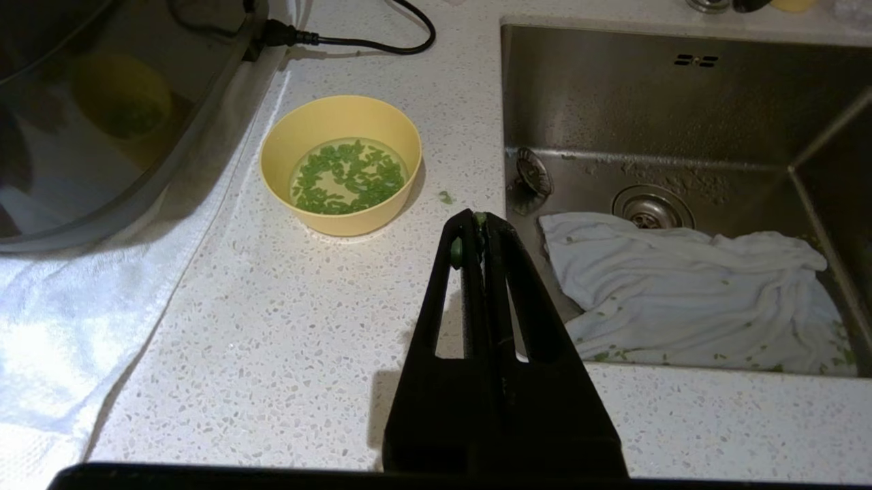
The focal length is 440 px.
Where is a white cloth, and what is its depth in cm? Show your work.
Location: (681, 286)
Endpoints: (558, 284), (832, 301)
Size in pixels = √((832 - 558)² + (301 - 284)²) = 275 px
Real size ≈ 30.1 cm
Distance from the camera = focal length · real size / size in pixels = 440 · 30.1 / 275 = 48.2 cm
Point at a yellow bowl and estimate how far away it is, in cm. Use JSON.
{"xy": [340, 163], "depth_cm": 35.8}
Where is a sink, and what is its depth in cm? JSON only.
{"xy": [681, 109], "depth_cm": 52.1}
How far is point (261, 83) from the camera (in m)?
0.42
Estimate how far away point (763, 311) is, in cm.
46.1
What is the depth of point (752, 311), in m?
0.46
